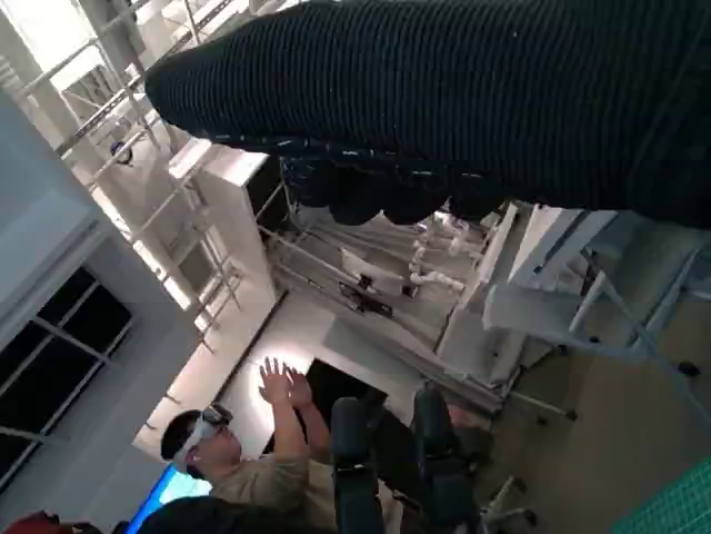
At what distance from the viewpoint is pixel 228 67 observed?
3.29 inches

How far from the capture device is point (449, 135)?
7.2 centimetres

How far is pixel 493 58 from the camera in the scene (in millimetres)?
66

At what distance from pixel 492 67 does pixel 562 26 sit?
0.034ft

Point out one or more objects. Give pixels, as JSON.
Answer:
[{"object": "person", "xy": [239, 455]}]

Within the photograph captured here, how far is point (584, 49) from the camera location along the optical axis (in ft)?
0.200

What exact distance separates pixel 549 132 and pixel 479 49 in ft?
0.054

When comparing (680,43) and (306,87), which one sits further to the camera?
(306,87)

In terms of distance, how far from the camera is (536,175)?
70mm

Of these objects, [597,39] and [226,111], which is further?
[226,111]

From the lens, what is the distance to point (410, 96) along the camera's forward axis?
72mm

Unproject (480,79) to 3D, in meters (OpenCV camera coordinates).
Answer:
(0.019, -0.028, 0.068)

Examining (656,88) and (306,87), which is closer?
(656,88)

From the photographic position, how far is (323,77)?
0.250 feet

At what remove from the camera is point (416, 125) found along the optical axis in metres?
0.074

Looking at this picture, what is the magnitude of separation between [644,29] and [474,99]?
0.022m

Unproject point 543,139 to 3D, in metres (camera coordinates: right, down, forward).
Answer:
(0.028, -0.019, 0.067)

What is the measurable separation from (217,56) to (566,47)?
0.061 meters
